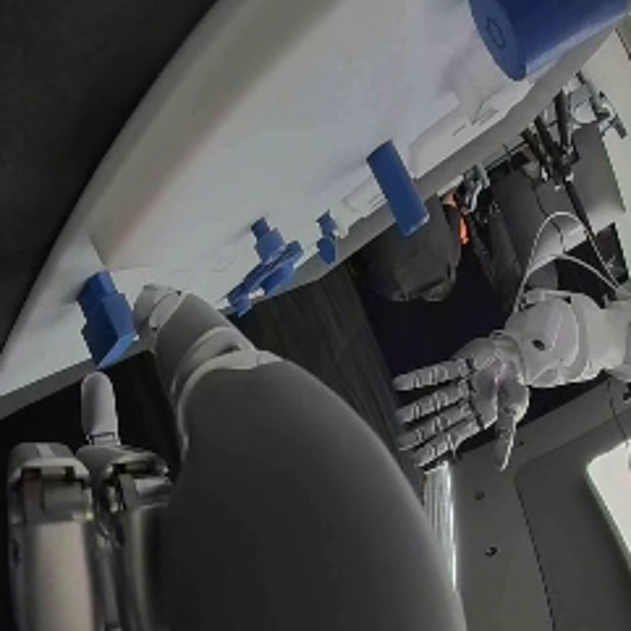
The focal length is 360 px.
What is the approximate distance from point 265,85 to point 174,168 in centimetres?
2.8

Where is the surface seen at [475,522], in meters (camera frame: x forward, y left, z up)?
(2.107, -1.112, -0.994)

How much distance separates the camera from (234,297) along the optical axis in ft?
1.05

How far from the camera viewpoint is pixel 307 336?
5.645 ft

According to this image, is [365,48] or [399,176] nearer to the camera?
[365,48]

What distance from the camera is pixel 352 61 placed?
9.1 centimetres

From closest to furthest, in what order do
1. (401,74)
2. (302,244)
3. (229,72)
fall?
(229,72)
(401,74)
(302,244)

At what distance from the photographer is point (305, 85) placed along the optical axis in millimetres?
86

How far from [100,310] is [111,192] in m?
0.05

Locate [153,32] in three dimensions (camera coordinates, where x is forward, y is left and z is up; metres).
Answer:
(0.067, 0.031, 0.053)

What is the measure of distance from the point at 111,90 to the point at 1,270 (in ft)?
0.20

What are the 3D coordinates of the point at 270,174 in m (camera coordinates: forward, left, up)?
(0.121, 0.014, 0.040)

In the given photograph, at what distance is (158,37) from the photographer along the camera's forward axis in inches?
2.71

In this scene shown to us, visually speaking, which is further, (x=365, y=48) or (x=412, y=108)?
(x=412, y=108)

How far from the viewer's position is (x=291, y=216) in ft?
0.62

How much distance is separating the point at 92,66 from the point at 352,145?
11.0 centimetres

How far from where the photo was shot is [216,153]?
8.5 cm

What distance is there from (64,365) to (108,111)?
149 mm

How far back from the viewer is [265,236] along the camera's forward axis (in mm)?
154

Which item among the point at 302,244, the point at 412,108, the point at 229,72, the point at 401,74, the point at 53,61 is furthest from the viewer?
the point at 302,244

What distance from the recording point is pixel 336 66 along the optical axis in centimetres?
8.8

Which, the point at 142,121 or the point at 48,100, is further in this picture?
the point at 142,121

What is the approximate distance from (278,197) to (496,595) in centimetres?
212.5
